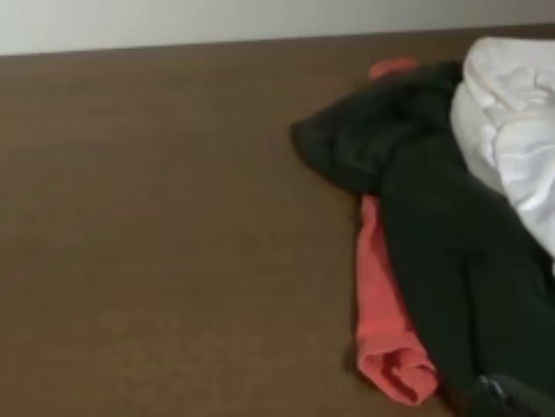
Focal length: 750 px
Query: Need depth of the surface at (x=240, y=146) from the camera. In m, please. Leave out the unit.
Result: 0.488
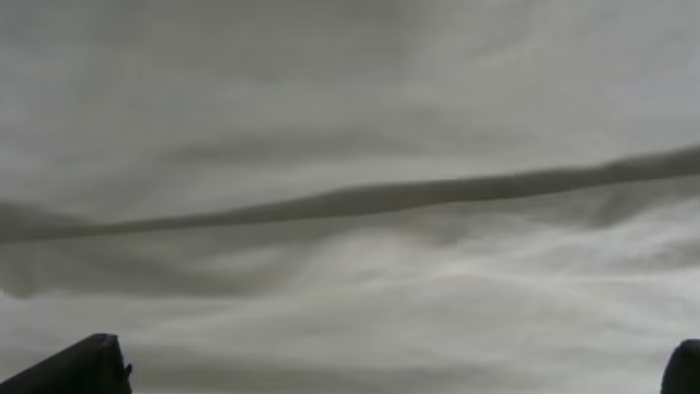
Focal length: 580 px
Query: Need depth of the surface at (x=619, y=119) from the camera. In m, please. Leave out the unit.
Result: 0.176
